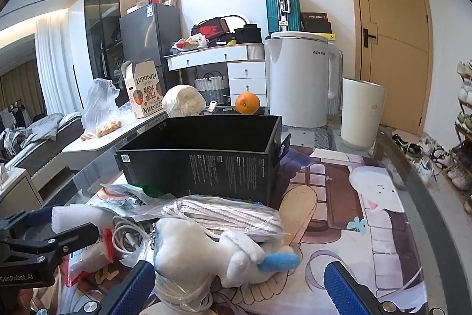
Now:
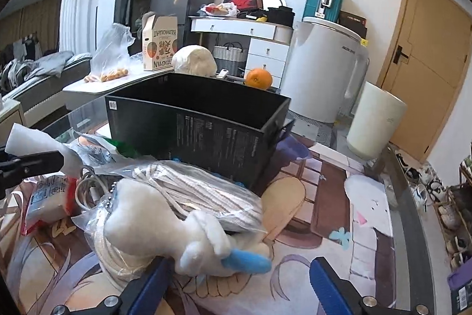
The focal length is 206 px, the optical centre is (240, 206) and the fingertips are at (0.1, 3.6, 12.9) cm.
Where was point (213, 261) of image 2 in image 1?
[252, 268]
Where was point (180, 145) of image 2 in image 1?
[197, 182]
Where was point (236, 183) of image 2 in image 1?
[254, 202]
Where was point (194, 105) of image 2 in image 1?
[200, 144]
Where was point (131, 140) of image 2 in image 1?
[151, 185]
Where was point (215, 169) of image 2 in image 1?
[234, 195]
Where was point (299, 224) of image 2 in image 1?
[318, 224]
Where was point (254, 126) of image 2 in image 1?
[258, 151]
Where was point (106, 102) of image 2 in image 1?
[116, 156]
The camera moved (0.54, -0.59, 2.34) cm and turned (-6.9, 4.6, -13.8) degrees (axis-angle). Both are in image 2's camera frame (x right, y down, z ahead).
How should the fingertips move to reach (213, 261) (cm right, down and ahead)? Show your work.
Match in image 1: (252, 268)
Lens distortion: small
Corrected for the turn = (252, 268) rotated by (6.9, -4.6, 13.8) degrees = (224, 241)
Shift in y = 241 - 261 = -20 px
Pixels from centre = 241 - 206 = 35 px
Depth = (focal length * move down - pixels from centre * move ahead) / shift = (206 * (-0.59) - 35 * 2.34) / (-20) = (-121.54 - 81.9) / (-20) = -203.44 / (-20) = 10.2 cm
Right of the camera = (x - centre x) * depth / focal length = (213 - 240) * 10.2 / 206 = -1.3 cm
Down from the camera = (y - centre y) * depth / focal length = (261 - 206) * 10.2 / 206 = 2.7 cm
Offset = (right, down, depth) - fingertips = (-1.3, 2.7, 10.2) - (0.1, 3.6, 12.9) = (-1.4, -0.9, -2.7) cm
Between the fingers? maybe
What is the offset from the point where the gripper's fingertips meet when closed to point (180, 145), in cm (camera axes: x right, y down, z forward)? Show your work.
Match in image 1: (197, 182)
Lens distortion: too large to triangulate
Depth ~ 17.6 cm
Right of the camera ~ -5.4 cm
Down from the camera ~ -5.5 cm
Offset = (right, down, depth) - fingertips = (-5.4, -5.5, 17.6) - (0.1, 3.6, 12.9) = (-5.5, -9.1, 4.7) cm
Between the fingers? no
